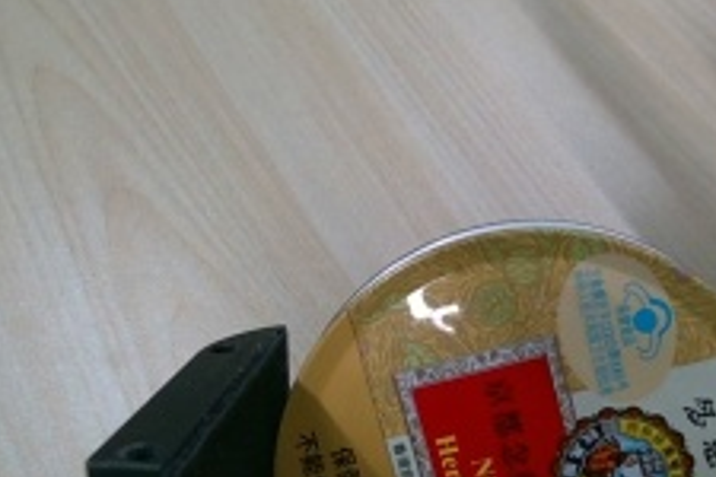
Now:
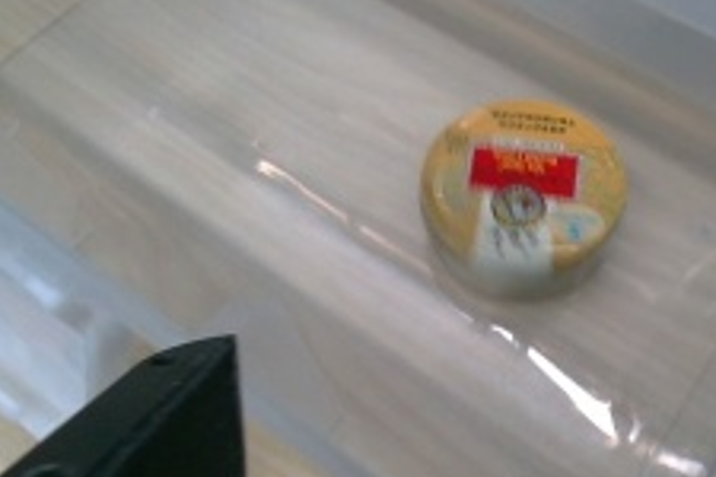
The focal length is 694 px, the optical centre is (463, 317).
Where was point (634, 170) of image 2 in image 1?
out of view
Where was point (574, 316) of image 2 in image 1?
out of view
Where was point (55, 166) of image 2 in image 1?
out of view
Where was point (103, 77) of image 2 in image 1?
out of view
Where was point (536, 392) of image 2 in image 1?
out of view
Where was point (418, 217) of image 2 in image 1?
out of view
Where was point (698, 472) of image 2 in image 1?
out of view
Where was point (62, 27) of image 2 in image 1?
out of view
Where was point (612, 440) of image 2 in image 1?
out of view
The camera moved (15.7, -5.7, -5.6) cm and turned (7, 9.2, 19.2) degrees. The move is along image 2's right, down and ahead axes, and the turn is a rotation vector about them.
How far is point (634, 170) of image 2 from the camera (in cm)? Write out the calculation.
Match in image 1: out of view, so can't triangulate
Depth ≈ 27.2 cm
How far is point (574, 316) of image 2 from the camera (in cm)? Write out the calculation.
Match in image 1: out of view, so can't triangulate
Depth ≈ 24.7 cm
